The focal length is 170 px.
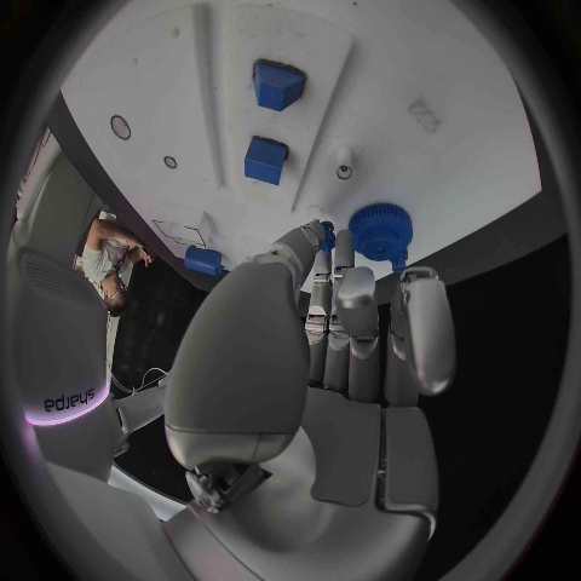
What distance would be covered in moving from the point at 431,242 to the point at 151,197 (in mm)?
306

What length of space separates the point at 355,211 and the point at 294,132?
0.075 metres

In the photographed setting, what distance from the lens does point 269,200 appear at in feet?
0.412

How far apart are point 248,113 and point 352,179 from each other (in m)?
0.074

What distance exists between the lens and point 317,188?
11.5 centimetres

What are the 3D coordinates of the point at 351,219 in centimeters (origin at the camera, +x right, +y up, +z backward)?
(5.1, 5.0, -13.3)

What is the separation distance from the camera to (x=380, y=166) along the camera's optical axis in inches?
3.35

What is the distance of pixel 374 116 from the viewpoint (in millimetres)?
61

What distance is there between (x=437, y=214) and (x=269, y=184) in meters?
0.135

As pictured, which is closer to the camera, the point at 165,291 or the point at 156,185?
the point at 156,185

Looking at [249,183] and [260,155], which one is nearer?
[260,155]

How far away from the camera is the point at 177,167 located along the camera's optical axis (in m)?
0.099

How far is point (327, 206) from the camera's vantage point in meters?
0.129

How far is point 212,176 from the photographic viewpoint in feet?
0.352

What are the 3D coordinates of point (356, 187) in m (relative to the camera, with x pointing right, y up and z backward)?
(0.045, 0.060, -0.105)

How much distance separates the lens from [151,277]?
1.345m

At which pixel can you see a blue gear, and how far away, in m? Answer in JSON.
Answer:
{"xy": [381, 231], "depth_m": 0.118}

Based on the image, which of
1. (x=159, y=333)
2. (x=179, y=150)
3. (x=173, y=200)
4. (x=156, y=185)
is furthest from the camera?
(x=159, y=333)
